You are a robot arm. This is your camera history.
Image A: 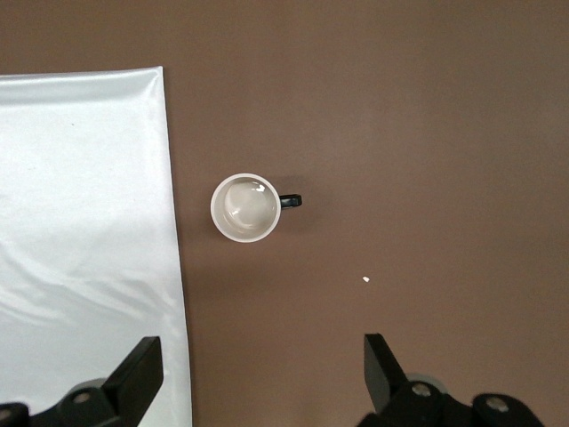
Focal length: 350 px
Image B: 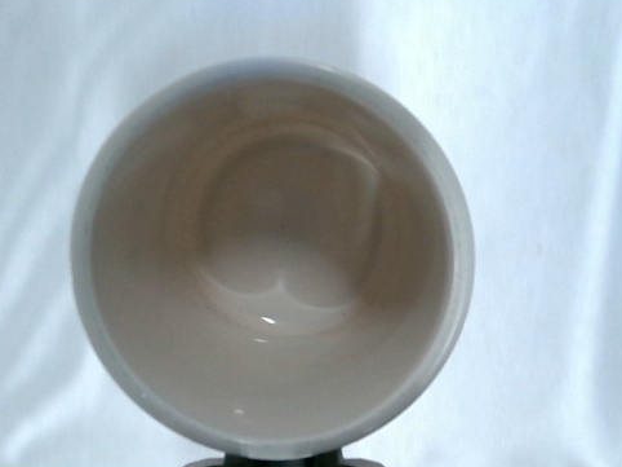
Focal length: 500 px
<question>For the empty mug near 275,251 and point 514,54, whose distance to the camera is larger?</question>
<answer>point 514,54</answer>
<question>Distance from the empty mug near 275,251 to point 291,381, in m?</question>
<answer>0.064m</answer>
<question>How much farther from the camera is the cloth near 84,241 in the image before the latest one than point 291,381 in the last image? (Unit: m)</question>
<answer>0.408m</answer>
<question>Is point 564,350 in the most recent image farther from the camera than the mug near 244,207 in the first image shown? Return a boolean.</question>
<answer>false</answer>
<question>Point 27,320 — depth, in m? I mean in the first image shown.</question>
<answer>0.567m</answer>
